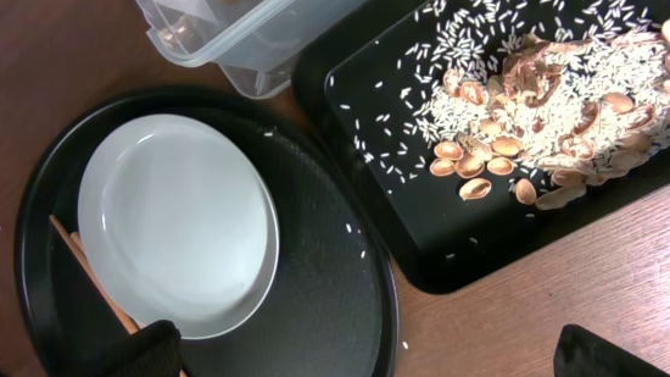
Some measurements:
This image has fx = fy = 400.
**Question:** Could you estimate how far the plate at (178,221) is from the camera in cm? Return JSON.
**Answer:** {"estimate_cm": 34.1}

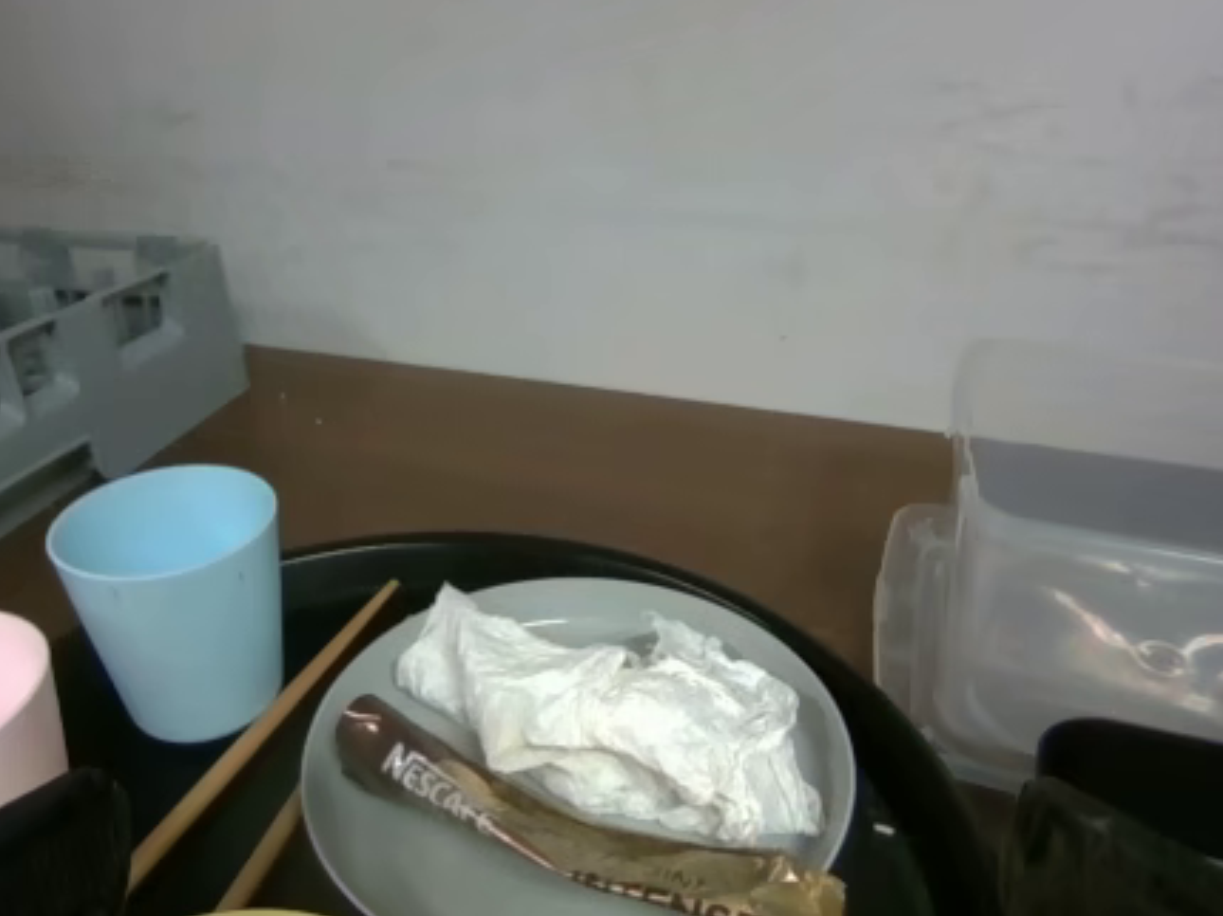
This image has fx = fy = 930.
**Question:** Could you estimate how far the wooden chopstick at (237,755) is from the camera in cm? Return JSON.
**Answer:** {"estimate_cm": 33.2}

